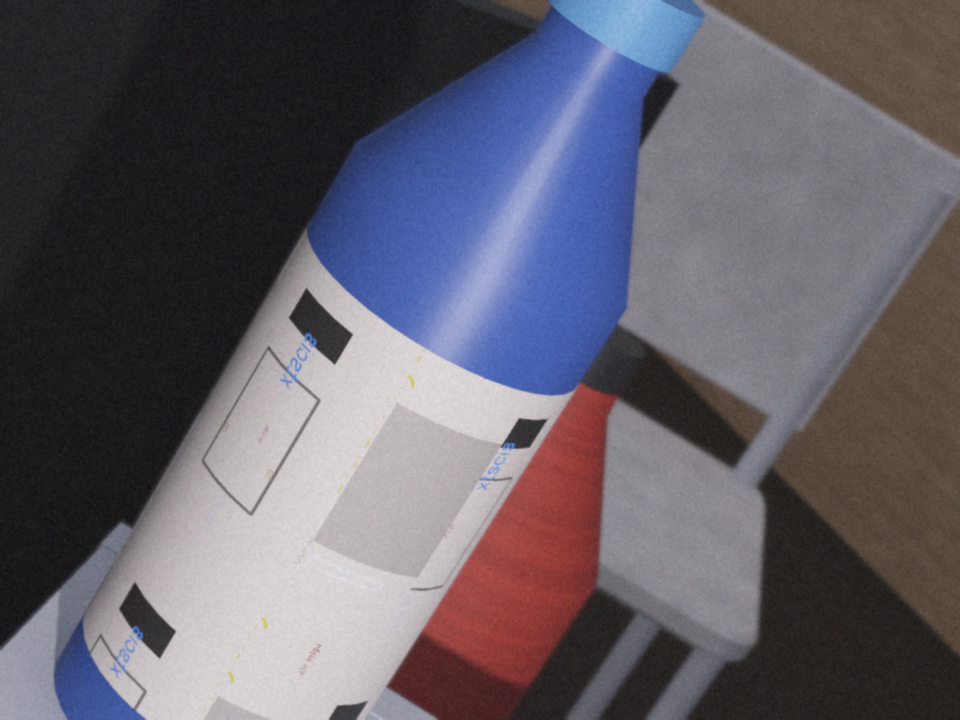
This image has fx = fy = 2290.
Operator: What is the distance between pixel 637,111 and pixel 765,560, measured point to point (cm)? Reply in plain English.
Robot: The distance separating pixel 637,111 and pixel 765,560 is roughly 319.9 cm.
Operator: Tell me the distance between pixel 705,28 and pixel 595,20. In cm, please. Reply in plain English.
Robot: The distance from pixel 705,28 to pixel 595,20 is 179.0 cm.
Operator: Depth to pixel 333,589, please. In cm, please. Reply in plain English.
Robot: The distance from the camera to pixel 333,589 comes out to 47.4 cm.
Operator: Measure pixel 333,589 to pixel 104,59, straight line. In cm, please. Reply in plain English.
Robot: Going straight from pixel 333,589 to pixel 104,59 covers 40.4 cm.
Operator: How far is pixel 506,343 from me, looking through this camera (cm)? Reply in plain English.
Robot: The depth of pixel 506,343 is 45.6 cm.
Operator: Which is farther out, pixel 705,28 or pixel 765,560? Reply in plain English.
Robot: As for pixel 705,28 and pixel 765,560, the farther away is pixel 765,560.
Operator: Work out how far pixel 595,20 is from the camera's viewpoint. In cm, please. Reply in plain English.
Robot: By my estimate, pixel 595,20 is 45.1 cm from the camera.
